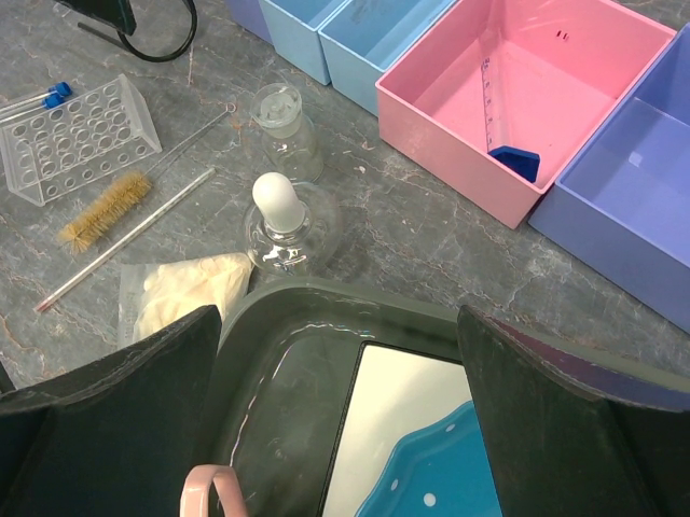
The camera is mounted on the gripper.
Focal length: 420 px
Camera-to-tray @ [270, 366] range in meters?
about 0.332 metres

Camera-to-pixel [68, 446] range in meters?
about 0.068 metres

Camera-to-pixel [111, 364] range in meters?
about 0.094 metres

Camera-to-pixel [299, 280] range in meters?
about 0.295 metres

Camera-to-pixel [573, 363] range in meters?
about 0.093 metres

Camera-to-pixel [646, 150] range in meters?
about 0.355 metres

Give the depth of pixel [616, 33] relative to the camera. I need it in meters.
about 0.330 metres

